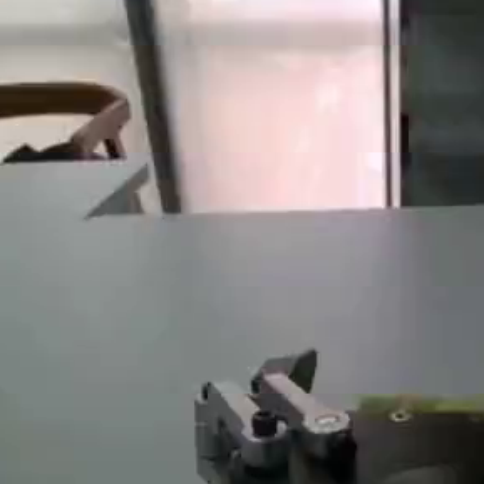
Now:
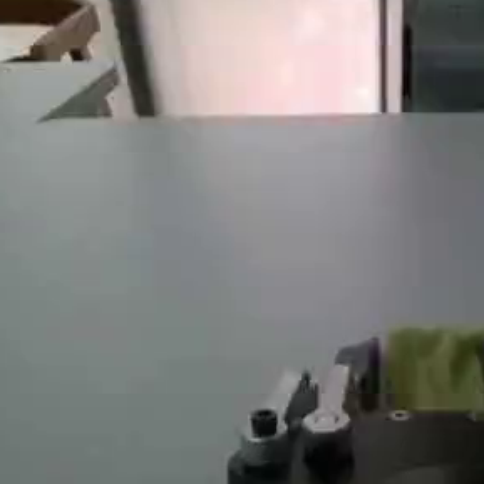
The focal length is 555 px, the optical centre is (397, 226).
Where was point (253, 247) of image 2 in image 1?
[255, 329]
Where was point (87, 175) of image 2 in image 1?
[123, 267]
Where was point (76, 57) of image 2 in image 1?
[110, 147]
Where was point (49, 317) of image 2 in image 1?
[93, 387]
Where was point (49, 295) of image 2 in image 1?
[93, 369]
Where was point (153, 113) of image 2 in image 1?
[176, 190]
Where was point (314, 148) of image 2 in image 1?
[310, 241]
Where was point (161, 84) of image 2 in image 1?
[184, 164]
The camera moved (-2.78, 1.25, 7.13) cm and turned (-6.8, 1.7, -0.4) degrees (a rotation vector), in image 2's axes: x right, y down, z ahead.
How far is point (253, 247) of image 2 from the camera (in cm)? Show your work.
In image 1: (255, 329)
Lens distortion: small
With the camera's turn undone = (255, 329) rotated by (6.8, -1.7, 0.4) degrees = (239, 262)
Disparity in y = 262 - 247 = 15 px
Pixels from centre = 262 - 226 = 36 px
Depth = (focal length * move down - pixels from centre * move ahead) / disparity = (555 * 1.25 - 36 * 7.13) / 15 = (693.75 - 256.68) / 15 = 437.07 / 15 = 29.1 cm
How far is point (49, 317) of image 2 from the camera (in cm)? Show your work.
In image 1: (93, 387)
Lens distortion: small
With the camera's turn undone = (93, 387) rotated by (6.8, -1.7, 0.4) degrees = (79, 318)
Disparity in x = 79 - 49 = 30 px
Pixels from centre = 79 - 397 = -318 px
Depth = (focal length * move right - pixels from centre * move ahead) / disparity = (555 * (-2.78) - (-318) * 7.13) / 30 = (-1542.9 - (-2267.34)) / 30 = 724.44 / 30 = 24.1 cm
